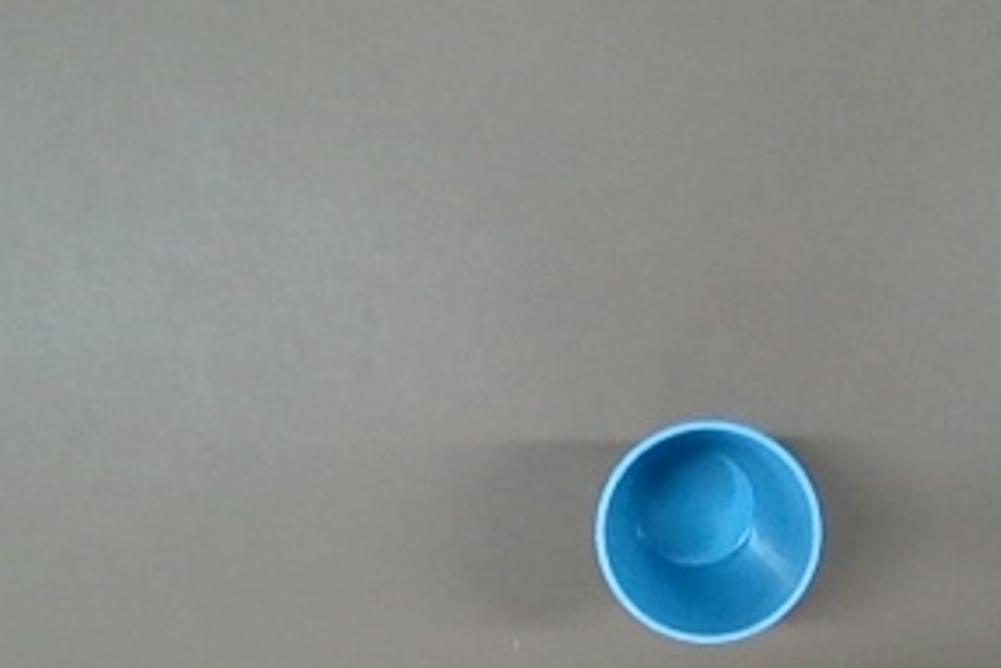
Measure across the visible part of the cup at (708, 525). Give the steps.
Actual size ~ 9.4 cm
Endpoints: (708, 421), (708, 641)
Apparent size = 641 - 421 = 220 px
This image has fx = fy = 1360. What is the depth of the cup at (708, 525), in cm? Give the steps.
Depth = focal length * actual size / apparent size = 1360 * 9.4 / 220 = 58.1 cm
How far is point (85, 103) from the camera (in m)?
0.581
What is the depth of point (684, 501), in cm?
59.9
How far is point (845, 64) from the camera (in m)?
0.588
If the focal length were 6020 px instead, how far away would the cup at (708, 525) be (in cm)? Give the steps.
Depth = focal length * actual size / apparent size = 6020 * 9.4 / 220 = 257.2 cm
